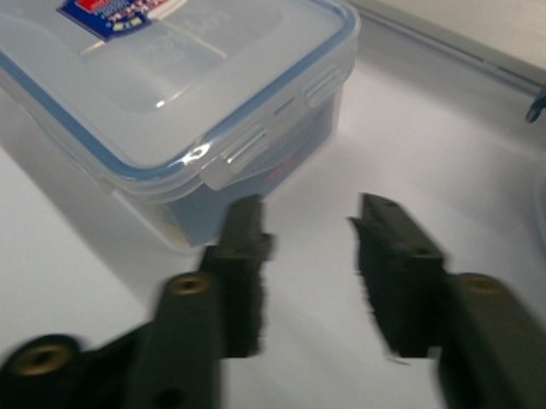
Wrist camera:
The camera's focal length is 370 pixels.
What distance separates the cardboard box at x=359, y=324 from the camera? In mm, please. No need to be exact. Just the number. cardboard box not found
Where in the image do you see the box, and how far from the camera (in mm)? x=149, y=77, 144 mm
